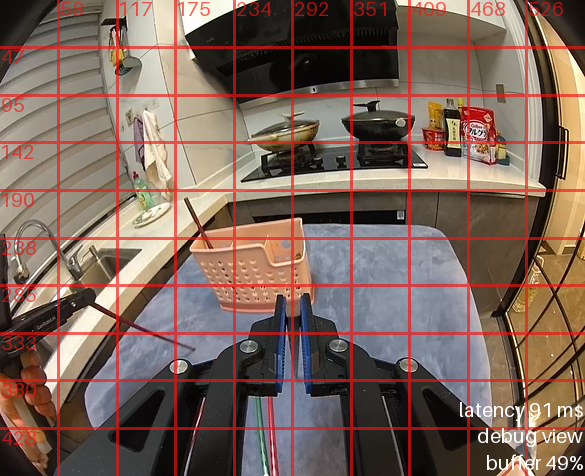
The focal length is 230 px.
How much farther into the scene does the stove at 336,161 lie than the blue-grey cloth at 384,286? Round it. Behind the blue-grey cloth at 384,286, at a greater camera distance, sits the stove at 336,161, by 0.43 m.
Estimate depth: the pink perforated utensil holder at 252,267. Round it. The pink perforated utensil holder at 252,267 lies at roughly 0.34 m from the camera.
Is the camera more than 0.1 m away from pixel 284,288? Yes.
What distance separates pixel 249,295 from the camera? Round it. The depth of pixel 249,295 is 0.38 m.
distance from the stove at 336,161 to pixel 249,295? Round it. The direct distance between the stove at 336,161 and pixel 249,295 works out to 0.65 m.
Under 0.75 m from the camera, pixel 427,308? Yes.
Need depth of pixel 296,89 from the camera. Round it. Along the camera's viewing axis, pixel 296,89 is 0.98 m out.
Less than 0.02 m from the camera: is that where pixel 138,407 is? No.
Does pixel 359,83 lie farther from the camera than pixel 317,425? Yes.
